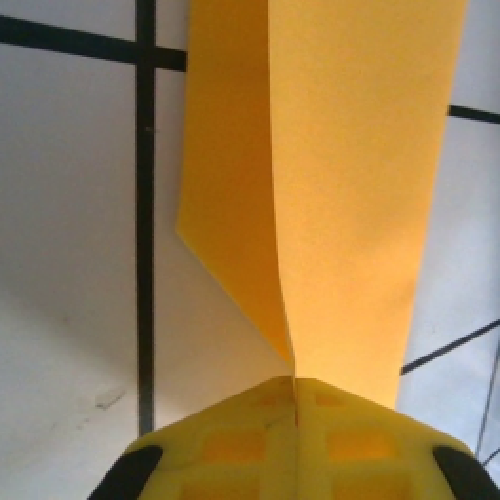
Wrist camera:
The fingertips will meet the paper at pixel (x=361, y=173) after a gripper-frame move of 2 centimeters right, 3 centimeters up and 5 centimeters forward.
